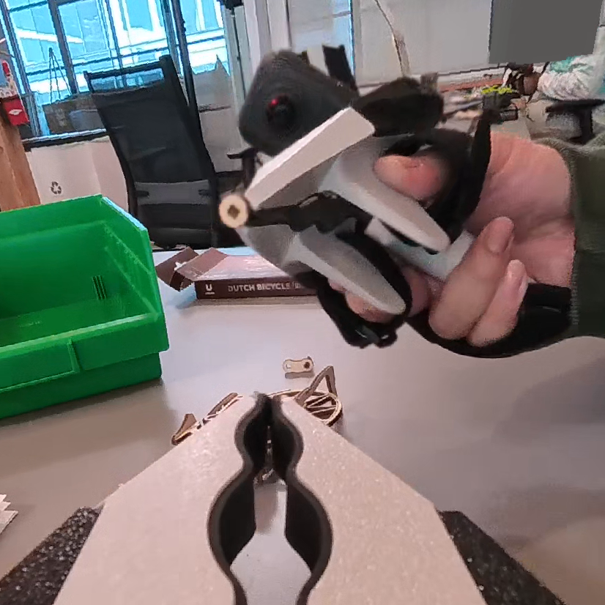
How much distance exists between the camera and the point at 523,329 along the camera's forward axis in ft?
0.88

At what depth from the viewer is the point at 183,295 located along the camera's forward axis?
0.65 metres

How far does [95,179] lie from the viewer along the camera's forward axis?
179.96 inches

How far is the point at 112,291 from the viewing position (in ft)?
2.13

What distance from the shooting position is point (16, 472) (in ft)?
1.05
